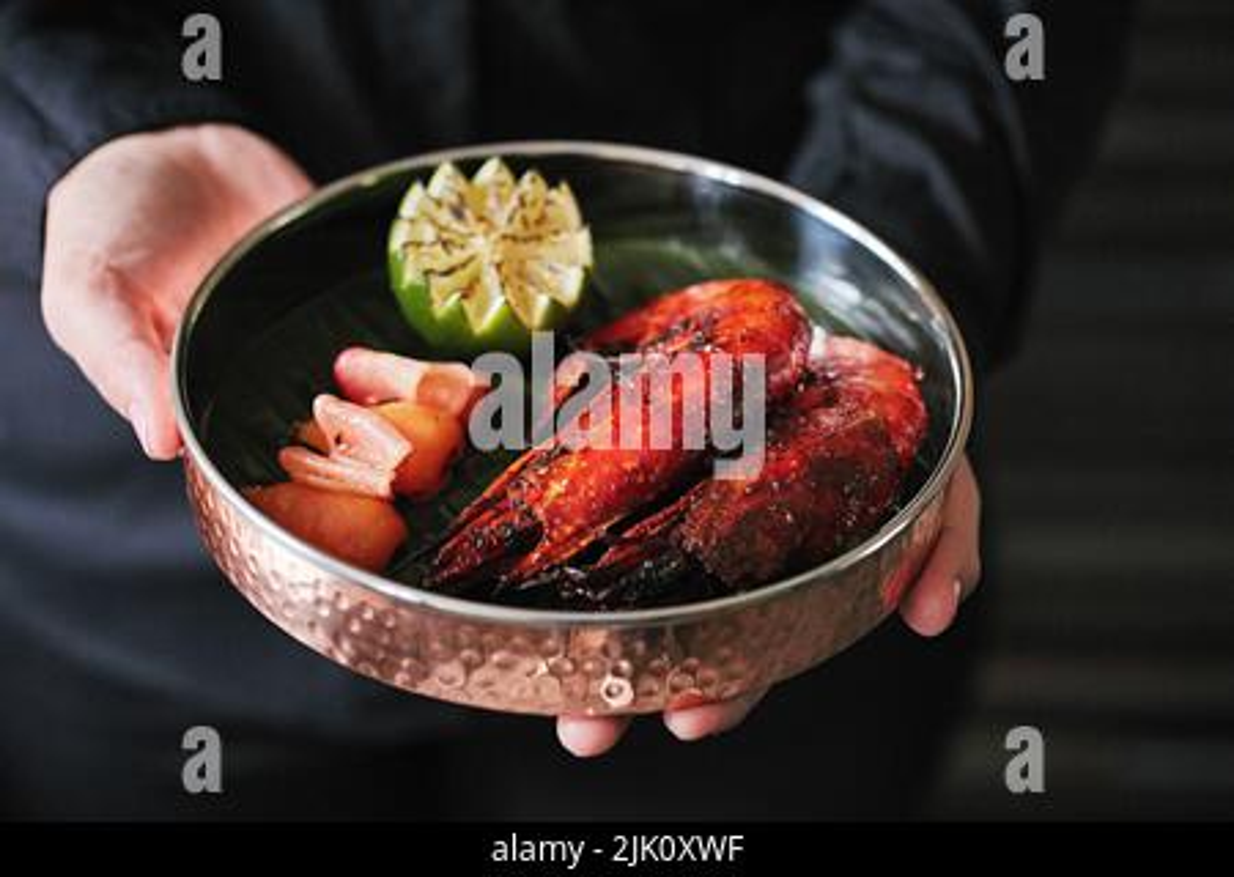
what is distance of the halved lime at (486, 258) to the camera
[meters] Roughly 0.710 meters from the viewpoint.
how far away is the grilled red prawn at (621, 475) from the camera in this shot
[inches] It's 25.4 inches away.
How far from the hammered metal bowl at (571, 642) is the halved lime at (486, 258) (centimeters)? Roughly 14.0 centimeters.
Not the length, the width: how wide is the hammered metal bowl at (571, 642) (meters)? 0.190 meters, roughly.
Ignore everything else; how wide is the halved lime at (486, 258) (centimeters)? About 5.2 centimeters.
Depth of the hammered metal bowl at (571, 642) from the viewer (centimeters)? Estimated at 61.0 centimeters.
